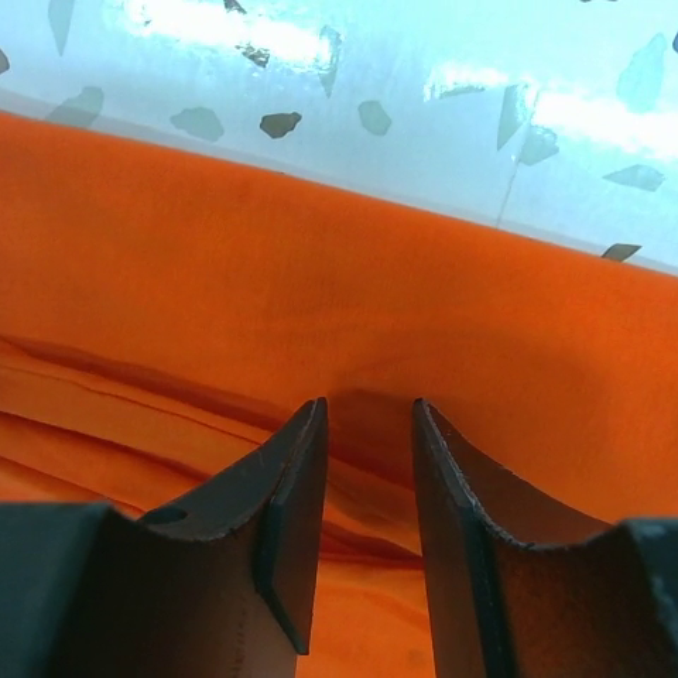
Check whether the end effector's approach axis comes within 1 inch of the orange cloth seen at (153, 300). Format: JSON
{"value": false}
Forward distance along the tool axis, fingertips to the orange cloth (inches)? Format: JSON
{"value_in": 1.1}
